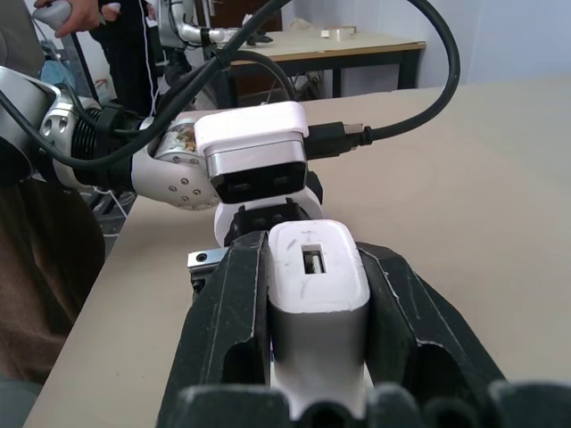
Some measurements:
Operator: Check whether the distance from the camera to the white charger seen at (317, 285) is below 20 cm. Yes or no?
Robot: yes
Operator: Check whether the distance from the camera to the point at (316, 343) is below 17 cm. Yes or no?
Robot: yes
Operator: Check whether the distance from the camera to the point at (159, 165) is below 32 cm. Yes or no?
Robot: yes
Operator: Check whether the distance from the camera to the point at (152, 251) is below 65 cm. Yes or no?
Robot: yes
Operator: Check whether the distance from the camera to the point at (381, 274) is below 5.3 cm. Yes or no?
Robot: no
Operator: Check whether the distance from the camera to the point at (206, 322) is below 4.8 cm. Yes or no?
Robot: no
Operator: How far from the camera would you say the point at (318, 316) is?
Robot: approximately 7 cm
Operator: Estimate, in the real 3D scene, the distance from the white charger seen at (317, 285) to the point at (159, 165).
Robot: approximately 20 cm
